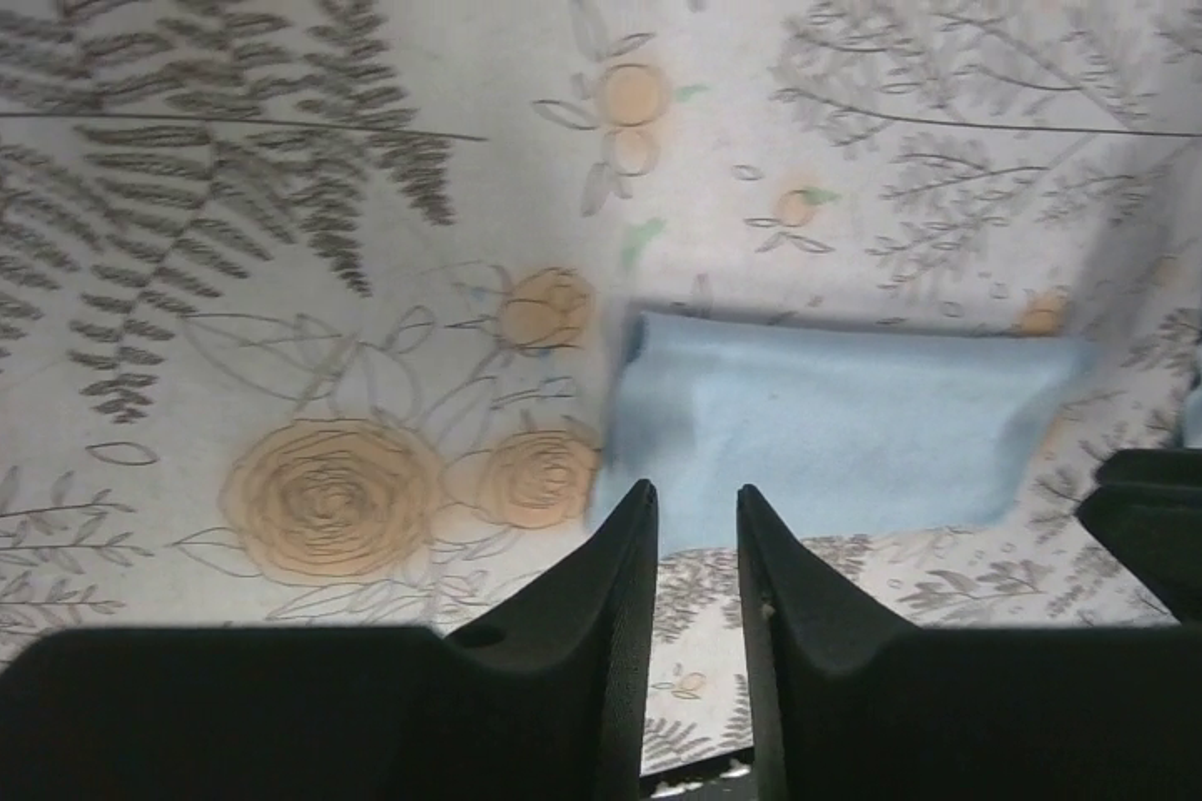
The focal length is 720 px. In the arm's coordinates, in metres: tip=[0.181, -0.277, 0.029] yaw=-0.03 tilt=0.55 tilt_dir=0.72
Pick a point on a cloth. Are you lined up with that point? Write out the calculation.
Cloth: pixel (833, 426)
Going straight down, the gripper lands at: (660, 445)
Error right in the picture ≈ 0.048 m
Error up in the picture ≈ -0.006 m, ignoring height (the point only appears above the landing spot because of the viewpoint)
Picture right, in the arm's axes = (cos(yaw), sin(yaw)) = (cos(-0.03), sin(-0.03)) = (1.000, -0.030)
Picture up, in the arm's axes = (-sin(yaw), cos(yaw)) = (0.030, 1.000)
Move = error right * picture right + error up * picture up = 0.048 * (1.000, -0.030) + (-0.006) * (0.030, 1.000) = (0.048, -0.007) m
New position = tip + move = (0.181, -0.277) + (0.048, -0.007) = (0.229, -0.284) m
Length of the move = sqrt(0.048^2 + (-0.007)^2) = 0.049 m
Lined up (within 0.02 m)? 0.049 >= 0.02, so no
